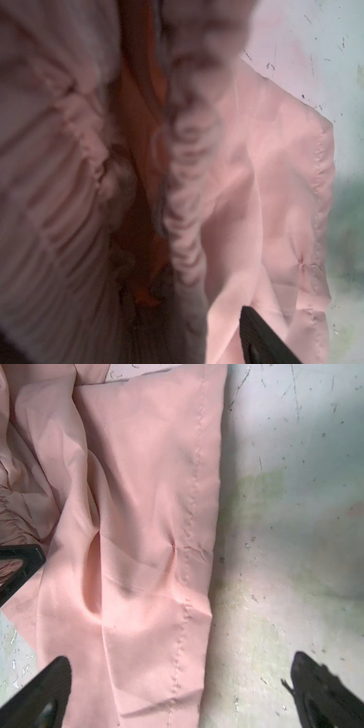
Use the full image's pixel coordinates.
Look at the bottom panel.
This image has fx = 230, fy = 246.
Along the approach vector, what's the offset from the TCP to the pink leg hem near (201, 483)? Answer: 9.5 cm.
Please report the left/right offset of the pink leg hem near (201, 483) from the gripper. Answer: Right 2.0 cm.
